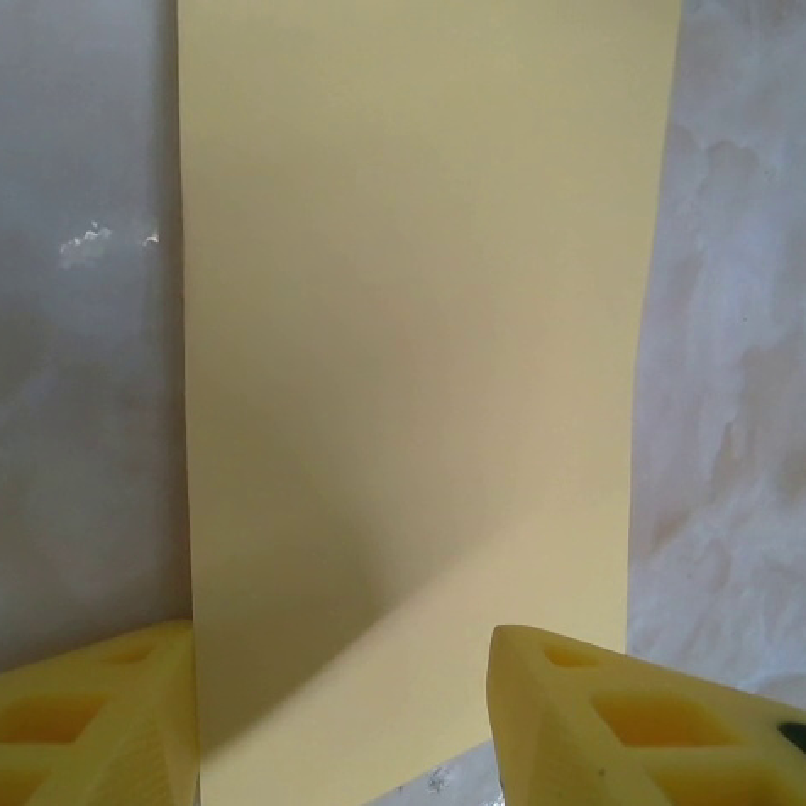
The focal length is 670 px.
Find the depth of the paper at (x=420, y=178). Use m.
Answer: About 0.098 meters.
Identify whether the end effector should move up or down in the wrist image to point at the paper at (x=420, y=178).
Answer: The answer is up.
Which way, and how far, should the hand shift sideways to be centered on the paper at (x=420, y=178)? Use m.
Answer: Roughly 0.010 meters to the right.
